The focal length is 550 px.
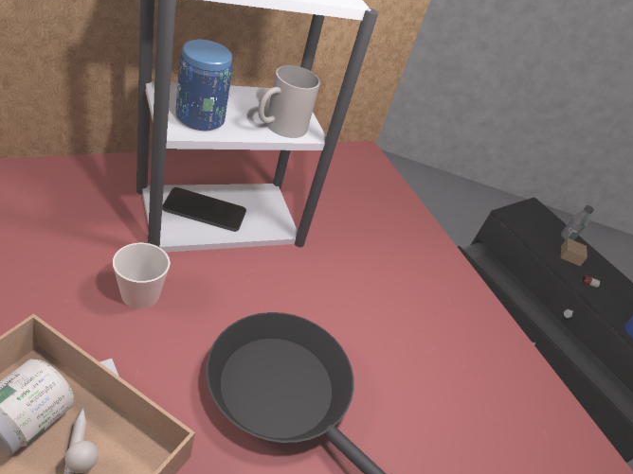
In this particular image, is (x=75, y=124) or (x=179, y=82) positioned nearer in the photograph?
(x=179, y=82)

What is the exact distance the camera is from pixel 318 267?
112.4 centimetres

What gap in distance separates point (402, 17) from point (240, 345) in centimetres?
85.1

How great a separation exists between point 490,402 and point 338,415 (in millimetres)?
315

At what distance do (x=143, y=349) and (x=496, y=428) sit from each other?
61.9cm

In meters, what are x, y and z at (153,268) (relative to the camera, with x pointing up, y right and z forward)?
(-0.055, -0.285, 0.965)

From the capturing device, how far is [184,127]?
0.916m

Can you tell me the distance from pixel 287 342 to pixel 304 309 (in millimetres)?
88

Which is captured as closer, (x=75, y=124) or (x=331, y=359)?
(x=331, y=359)

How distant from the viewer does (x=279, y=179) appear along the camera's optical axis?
1.244 m

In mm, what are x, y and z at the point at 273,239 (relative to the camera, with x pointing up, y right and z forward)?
(-6, -88, 1127)

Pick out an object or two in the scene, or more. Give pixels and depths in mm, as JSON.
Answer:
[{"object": "pan", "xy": [290, 388], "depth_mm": 898}, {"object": "mug", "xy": [290, 101], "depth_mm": 923}, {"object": "jar", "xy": [203, 84], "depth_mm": 858}, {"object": "cup", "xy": [140, 269], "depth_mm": 969}]

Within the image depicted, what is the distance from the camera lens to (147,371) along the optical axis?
0.864 metres

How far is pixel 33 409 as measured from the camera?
70.2cm

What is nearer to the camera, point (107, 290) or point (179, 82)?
point (179, 82)

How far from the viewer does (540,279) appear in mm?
1848

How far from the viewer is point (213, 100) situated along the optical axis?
882mm

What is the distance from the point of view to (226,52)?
34.45 inches
